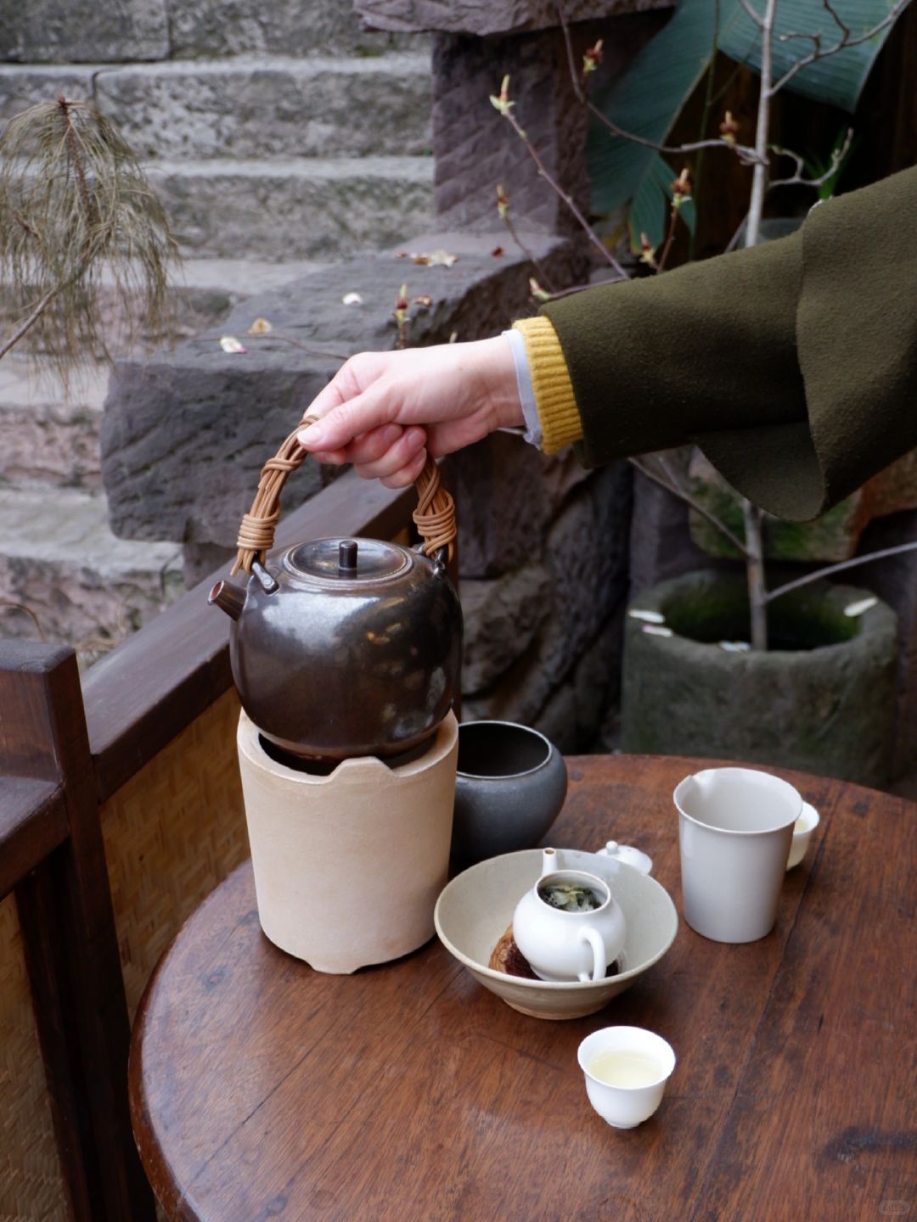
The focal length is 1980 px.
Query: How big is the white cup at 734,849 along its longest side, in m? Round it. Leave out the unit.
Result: 0.1
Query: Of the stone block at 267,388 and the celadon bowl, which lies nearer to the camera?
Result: celadon bowl
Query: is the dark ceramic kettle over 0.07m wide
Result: Yes
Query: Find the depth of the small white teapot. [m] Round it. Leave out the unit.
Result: 1.2
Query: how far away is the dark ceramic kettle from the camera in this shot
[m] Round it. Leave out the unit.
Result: 1.2
